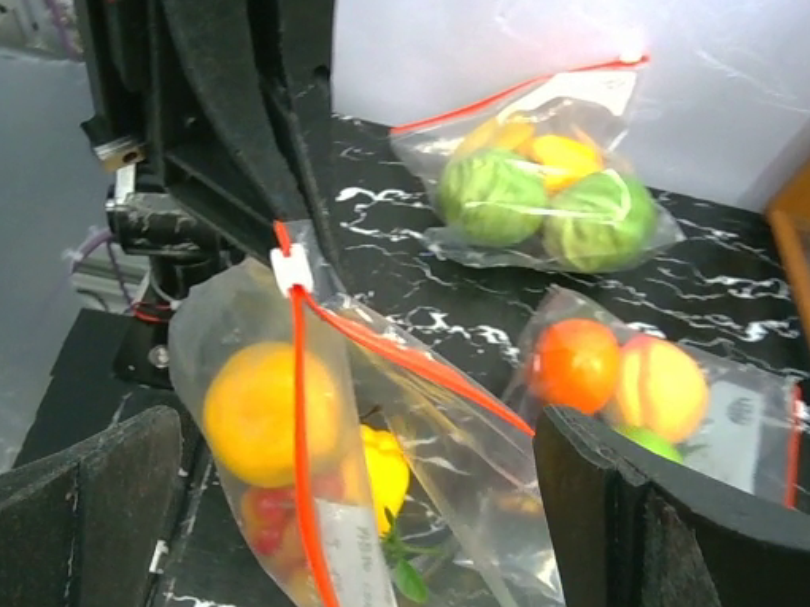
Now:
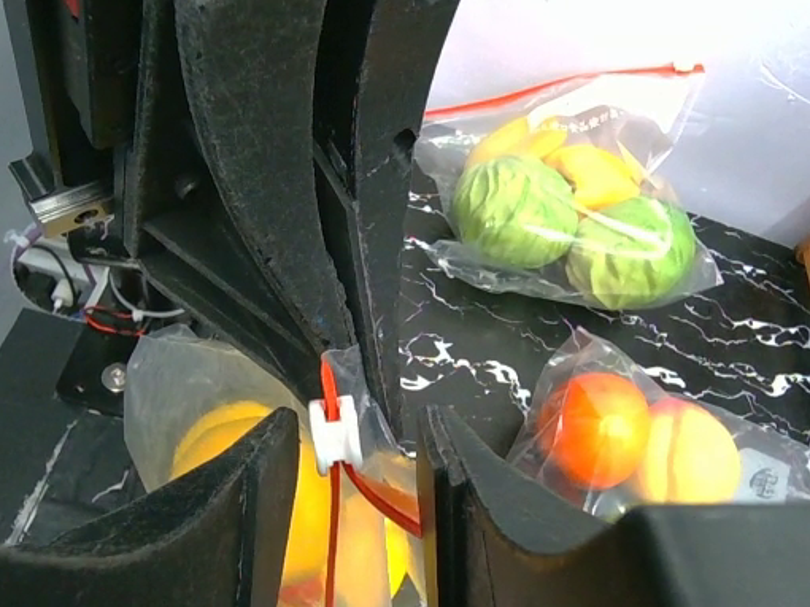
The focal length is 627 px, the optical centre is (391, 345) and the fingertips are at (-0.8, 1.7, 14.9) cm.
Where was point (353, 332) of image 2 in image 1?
[305, 210]
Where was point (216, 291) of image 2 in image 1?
[217, 198]
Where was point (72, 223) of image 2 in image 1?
[121, 161]
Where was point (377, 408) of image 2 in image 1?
[330, 268]
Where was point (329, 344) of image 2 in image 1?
[287, 215]
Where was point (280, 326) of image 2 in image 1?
[257, 214]
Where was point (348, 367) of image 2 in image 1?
[304, 236]
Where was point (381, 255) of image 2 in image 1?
[317, 151]
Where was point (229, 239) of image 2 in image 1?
[222, 161]
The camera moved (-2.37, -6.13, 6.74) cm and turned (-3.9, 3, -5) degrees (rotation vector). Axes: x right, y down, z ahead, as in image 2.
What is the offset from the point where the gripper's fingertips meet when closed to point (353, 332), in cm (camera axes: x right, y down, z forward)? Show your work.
In image 1: (305, 210)
Lens distortion: small
Without the rotation = (305, 210) rotated by (3.9, -3, 5) degrees = (284, 155)
Disparity in y = 155 − 332 = -177 px
Pixels from centre = 155 − 345 = -190 px
Depth = (focal length × move down − pixels from centre × move ahead) ÷ disparity = (627 × (-6.13) − (-190) × 6.74) ÷ (-177) = (-3843.51 − (-1280.6)) ÷ (-177) = -2562.91 ÷ (-177) = 14.5 cm
Right of the camera = (x − centre x) × depth ÷ focal length = (353 − 391) × 14.5 ÷ 627 = -0.9 cm
Down from the camera = (y − centre y) × depth ÷ focal length = (332 − 345) × 14.5 ÷ 627 = -0.3 cm
Offset = (right, down, depth) − fingertips = (-0.9, -0.3, 14.5) − (-0.8, 1.7, 14.9) = (-0.1, -2.0, -0.4) cm
Between the fingers? maybe
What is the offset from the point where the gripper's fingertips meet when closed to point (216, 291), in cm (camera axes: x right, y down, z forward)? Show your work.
In image 1: (217, 198)
Lens distortion: small
Without the rotation = (217, 198) rotated by (3.9, -3, 5) degrees = (193, 133)
Disparity in y = 133 − 291 = -158 px
Pixels from centre = 133 − 345 = -212 px
Depth = (focal length × move down − pixels from centre × move ahead) ÷ disparity = (627 × (-6.13) − (-212) × 6.74) ÷ (-158) = (-3843.51 − (-1428.88)) ÷ (-158) = -2414.63 ÷ (-158) = 15.3 cm
Right of the camera = (x − centre x) × depth ÷ focal length = (216 − 391) × 15.3 ÷ 627 = -4.3 cm
Down from the camera = (y − centre y) × depth ÷ focal length = (291 − 345) × 15.3 ÷ 627 = -1.3 cm
Offset = (right, down, depth) − fingertips = (-4.3, -1.3, 15.3) − (-0.8, 1.7, 14.9) = (-3.5, -3.0, 0.4) cm
Between the fingers? no
